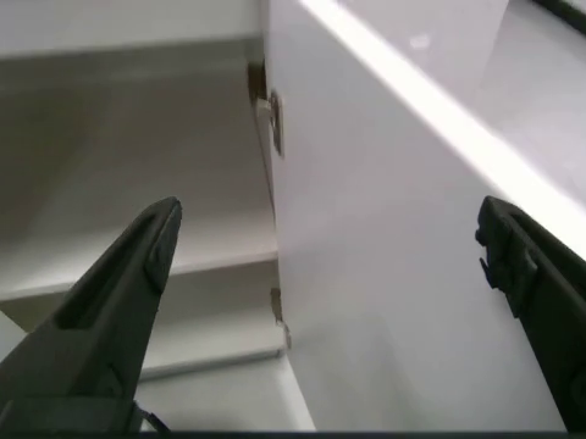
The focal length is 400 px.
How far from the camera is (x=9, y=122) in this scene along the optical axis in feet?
2.17

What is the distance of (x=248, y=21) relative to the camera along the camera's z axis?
0.29m

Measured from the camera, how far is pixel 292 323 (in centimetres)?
57.0

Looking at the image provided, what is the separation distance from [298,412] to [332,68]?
692mm

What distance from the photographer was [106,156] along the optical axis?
0.64m

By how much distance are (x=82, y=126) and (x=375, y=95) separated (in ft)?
2.11

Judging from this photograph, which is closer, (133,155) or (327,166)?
(327,166)

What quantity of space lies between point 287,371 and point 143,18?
684mm

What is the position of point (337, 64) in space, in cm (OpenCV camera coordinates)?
(2.2, -7.8, 19.7)

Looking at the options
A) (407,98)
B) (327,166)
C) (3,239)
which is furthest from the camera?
(3,239)

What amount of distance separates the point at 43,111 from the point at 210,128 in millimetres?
287

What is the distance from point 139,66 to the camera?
765mm

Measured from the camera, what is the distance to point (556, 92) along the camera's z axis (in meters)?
1.37

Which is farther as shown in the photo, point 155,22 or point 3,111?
point 3,111

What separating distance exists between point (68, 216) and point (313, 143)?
1.457 ft

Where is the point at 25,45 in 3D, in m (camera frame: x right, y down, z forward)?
(-0.179, -0.117, 0.268)

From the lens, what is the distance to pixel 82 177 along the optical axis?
61.0 centimetres

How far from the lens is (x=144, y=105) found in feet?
2.35

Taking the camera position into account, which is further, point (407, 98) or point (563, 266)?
point (407, 98)

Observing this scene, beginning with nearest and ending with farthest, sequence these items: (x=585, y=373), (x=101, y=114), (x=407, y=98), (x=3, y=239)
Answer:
(x=585, y=373) < (x=407, y=98) < (x=3, y=239) < (x=101, y=114)

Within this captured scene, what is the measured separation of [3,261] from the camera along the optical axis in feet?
1.69

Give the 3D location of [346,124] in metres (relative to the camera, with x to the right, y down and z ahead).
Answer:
(0.028, -0.050, 0.209)

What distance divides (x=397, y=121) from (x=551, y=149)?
1.32 m
